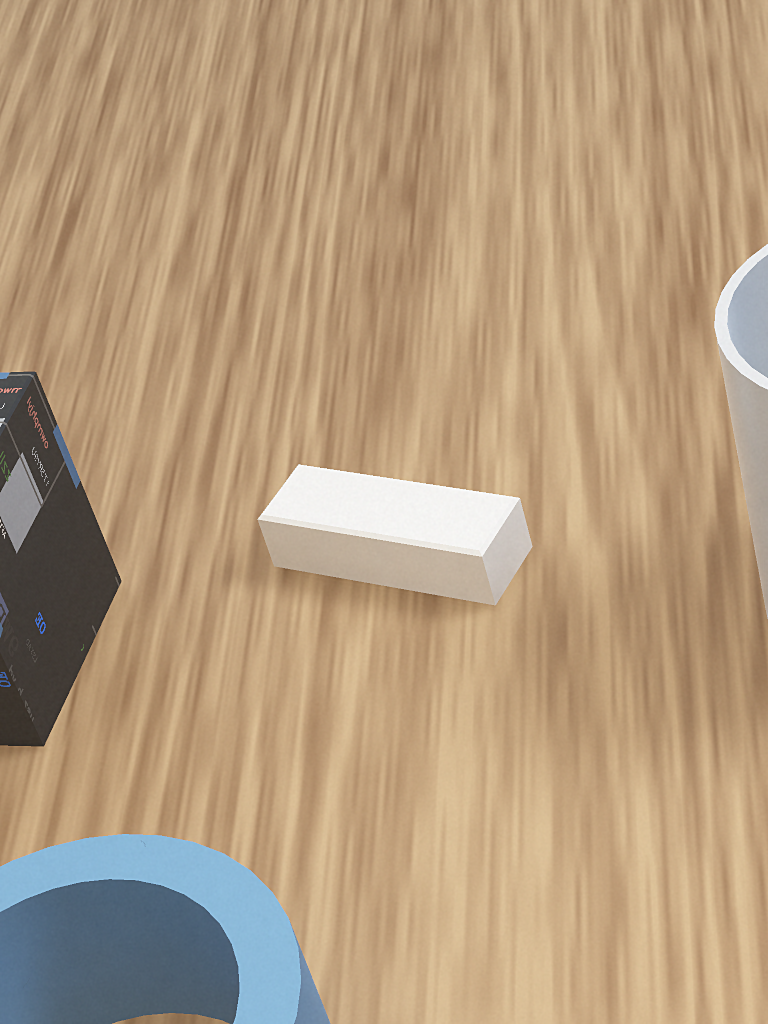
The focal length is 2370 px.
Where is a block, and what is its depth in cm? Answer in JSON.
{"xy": [397, 533], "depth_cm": 63.8}
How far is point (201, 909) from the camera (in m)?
0.51
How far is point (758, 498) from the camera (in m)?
0.57
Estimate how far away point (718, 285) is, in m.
0.72
